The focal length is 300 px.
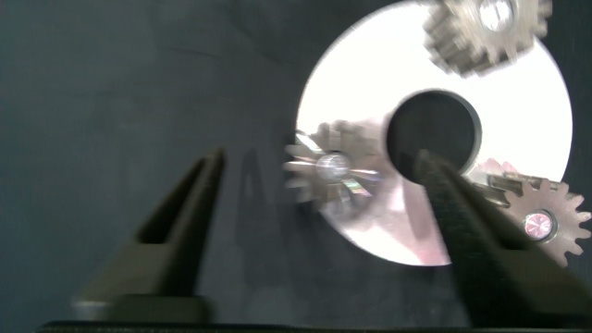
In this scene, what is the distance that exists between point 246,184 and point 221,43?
0.081 meters

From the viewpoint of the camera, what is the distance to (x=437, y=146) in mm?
164

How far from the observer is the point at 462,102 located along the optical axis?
0.161 meters

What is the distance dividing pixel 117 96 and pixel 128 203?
0.207 feet

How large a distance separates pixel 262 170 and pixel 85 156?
0.106 meters

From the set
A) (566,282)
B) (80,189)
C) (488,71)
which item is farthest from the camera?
(80,189)

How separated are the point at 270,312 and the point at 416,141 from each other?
0.435ft

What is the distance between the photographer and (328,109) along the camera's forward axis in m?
0.160

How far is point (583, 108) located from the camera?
159mm

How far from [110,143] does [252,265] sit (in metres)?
0.110

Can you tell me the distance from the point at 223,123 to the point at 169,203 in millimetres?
88

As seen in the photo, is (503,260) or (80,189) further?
(80,189)

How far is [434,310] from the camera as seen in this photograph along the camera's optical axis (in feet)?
0.577

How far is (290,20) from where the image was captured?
16.4 centimetres

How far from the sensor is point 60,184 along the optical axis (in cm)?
17.9

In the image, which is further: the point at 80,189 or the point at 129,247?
the point at 80,189

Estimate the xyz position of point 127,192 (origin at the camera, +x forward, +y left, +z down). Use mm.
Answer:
(177, 100, 16)

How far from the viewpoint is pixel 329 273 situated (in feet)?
0.583

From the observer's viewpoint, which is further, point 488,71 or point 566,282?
point 488,71

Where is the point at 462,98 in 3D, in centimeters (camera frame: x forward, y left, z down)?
(15.8, -8.8, -3.6)

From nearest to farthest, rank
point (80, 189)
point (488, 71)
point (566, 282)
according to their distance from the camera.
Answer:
point (566, 282) < point (488, 71) < point (80, 189)

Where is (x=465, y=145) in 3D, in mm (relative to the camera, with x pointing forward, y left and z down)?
(163, -93, -11)

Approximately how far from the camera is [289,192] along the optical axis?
17.4 cm
